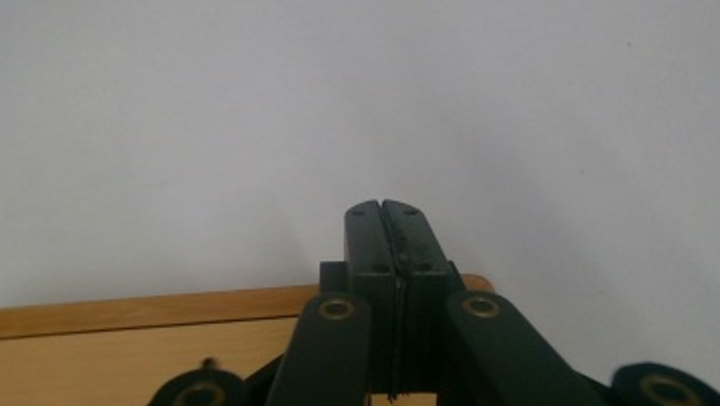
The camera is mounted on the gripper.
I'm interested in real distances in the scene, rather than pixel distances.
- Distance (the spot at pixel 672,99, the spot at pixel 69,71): 250 millimetres.
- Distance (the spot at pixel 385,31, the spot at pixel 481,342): 157 millimetres.
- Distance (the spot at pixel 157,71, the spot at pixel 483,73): 136 millimetres.
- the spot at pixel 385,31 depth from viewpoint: 189 millimetres.
